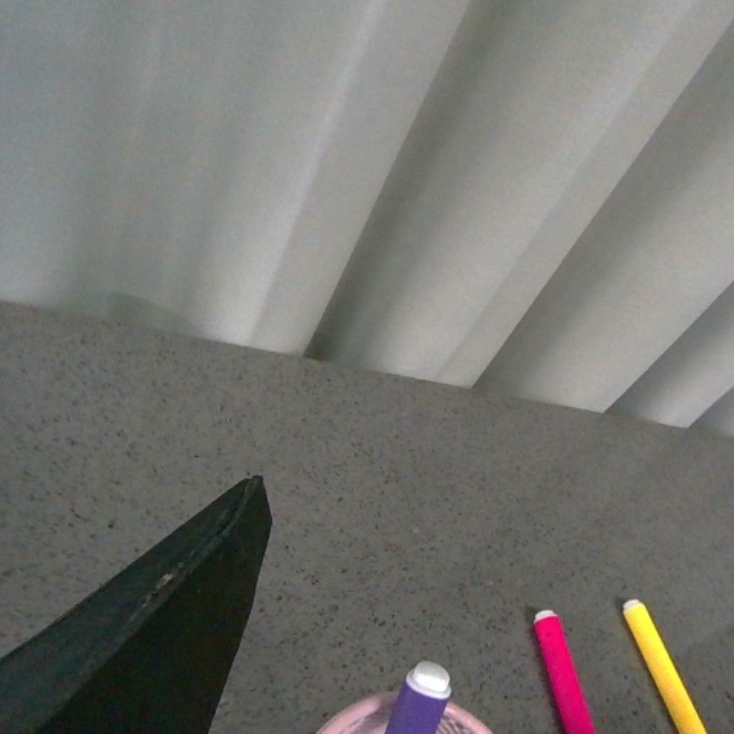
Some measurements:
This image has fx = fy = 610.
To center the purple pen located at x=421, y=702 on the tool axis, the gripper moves 2 cm left and 11 cm down.
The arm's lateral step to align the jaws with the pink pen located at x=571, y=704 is 6 cm right.
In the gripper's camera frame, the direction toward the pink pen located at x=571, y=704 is down.
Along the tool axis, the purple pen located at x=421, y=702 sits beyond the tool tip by 4 cm.
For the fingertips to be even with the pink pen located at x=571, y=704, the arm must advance 13 cm.
